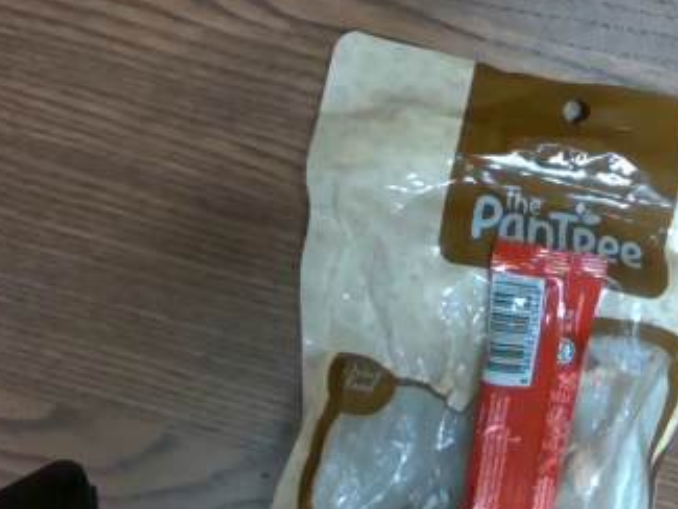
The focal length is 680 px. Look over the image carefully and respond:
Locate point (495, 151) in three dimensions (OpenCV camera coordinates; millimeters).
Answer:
(47, -31, 198)

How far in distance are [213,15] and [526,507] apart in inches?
7.12

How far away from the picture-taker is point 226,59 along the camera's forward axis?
22.4 cm

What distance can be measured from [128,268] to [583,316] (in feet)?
0.50

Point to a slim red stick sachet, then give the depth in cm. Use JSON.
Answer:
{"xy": [520, 449], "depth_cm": 19.6}

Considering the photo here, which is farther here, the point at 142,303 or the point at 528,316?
the point at 142,303

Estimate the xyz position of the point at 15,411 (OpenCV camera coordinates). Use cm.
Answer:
(-11.4, 5.7, 26.1)

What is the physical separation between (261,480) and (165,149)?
0.397 ft

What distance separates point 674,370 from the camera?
0.669ft

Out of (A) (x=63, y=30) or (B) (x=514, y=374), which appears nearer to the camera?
(B) (x=514, y=374)

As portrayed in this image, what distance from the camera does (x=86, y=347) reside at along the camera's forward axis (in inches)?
9.88

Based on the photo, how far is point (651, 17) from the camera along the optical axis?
0.656 ft

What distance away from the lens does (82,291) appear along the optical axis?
0.811 feet

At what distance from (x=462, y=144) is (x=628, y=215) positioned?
55 mm

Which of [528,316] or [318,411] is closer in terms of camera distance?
[528,316]

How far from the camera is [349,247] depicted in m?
0.21

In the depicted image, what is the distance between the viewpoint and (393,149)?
0.664 ft

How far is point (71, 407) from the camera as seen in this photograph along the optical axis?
257mm
